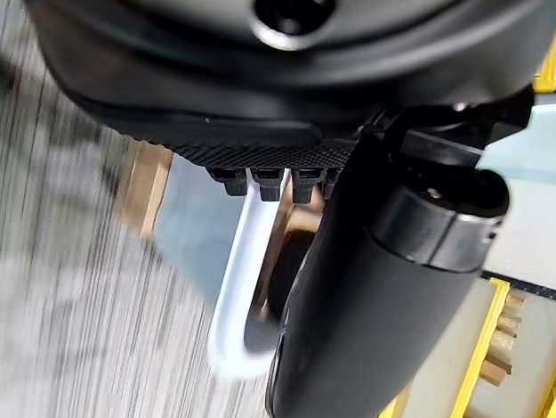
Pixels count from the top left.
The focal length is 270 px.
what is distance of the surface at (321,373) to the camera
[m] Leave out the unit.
0.09

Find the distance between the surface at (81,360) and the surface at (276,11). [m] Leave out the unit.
0.86

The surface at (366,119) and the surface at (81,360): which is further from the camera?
surface at (81,360)

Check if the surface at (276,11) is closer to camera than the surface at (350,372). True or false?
True.

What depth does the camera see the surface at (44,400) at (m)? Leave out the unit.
0.61

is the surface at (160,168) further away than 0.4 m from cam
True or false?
True.

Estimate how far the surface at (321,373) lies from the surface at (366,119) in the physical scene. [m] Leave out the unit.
0.08

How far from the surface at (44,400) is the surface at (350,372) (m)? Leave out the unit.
0.85

